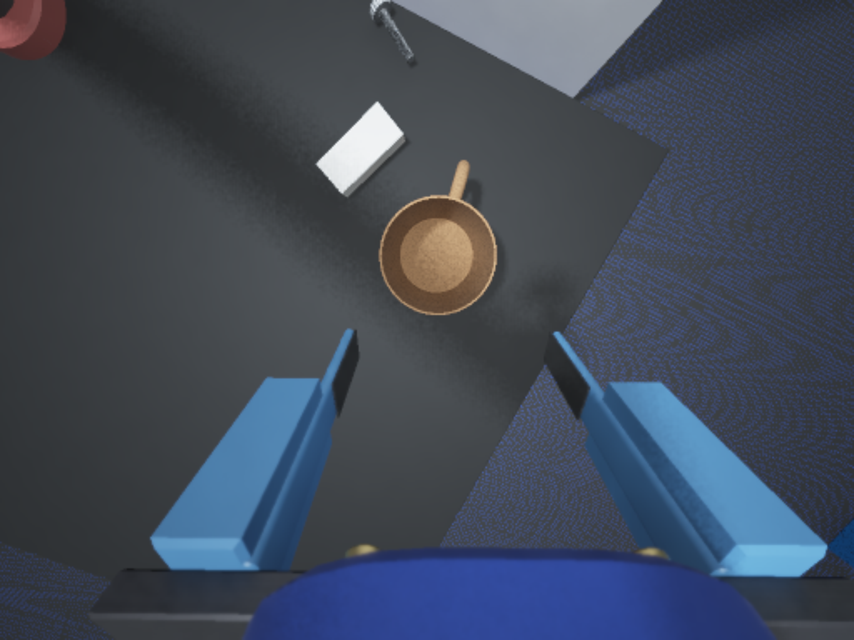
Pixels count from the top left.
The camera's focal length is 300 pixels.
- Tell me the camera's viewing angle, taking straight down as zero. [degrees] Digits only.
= 13
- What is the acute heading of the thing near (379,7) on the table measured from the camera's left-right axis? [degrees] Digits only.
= 56
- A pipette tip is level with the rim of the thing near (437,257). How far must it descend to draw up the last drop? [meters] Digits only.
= 0.08
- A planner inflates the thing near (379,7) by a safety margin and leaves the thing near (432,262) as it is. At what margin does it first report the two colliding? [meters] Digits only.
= 0.11
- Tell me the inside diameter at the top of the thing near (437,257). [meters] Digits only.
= 0.09
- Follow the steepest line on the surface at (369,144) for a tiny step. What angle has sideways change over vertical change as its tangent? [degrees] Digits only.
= 90
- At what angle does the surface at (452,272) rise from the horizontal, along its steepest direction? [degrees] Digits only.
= 1
